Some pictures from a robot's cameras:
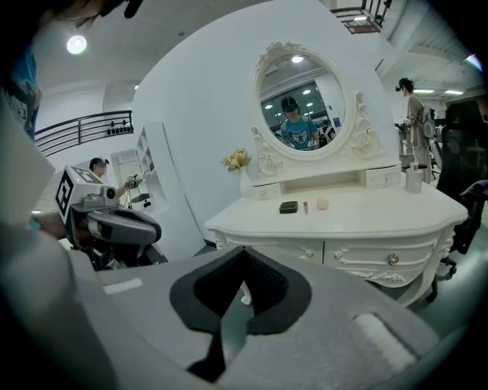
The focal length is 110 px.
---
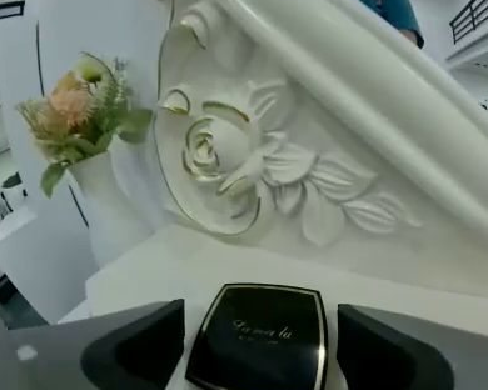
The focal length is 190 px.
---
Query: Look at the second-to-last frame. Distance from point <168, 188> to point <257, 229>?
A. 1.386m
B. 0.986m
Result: A.
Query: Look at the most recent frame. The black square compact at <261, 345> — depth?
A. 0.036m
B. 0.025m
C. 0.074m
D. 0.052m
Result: C.
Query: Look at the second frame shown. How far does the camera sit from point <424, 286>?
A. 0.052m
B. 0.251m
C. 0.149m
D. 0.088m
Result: D.
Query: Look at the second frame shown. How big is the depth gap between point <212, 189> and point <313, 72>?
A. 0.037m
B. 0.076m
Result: B.
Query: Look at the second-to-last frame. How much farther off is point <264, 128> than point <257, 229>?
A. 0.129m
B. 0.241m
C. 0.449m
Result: B.
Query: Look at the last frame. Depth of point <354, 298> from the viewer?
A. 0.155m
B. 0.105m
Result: B.
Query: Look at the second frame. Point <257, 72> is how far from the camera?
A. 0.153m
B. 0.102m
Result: B.
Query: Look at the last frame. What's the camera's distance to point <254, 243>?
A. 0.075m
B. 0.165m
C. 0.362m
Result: B.
